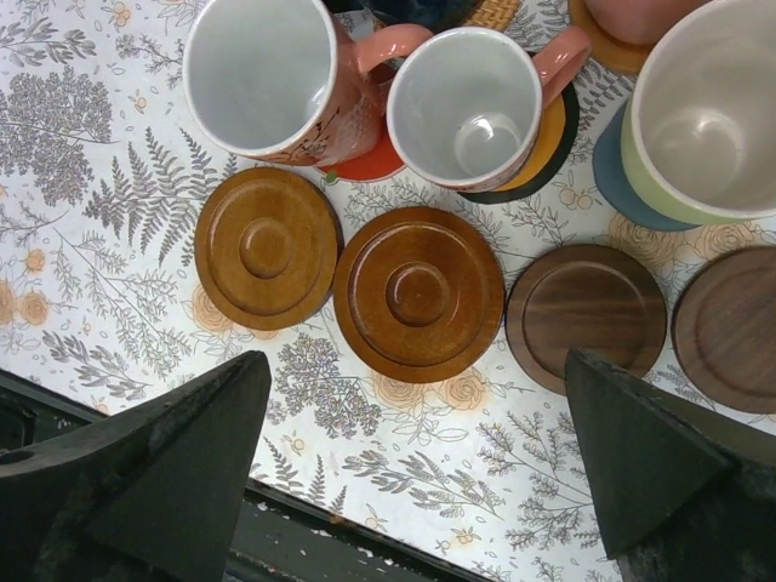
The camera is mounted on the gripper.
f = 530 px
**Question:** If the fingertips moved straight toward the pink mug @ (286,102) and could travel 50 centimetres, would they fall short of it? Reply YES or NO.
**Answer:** NO

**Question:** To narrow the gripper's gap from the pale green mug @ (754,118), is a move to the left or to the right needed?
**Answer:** Right

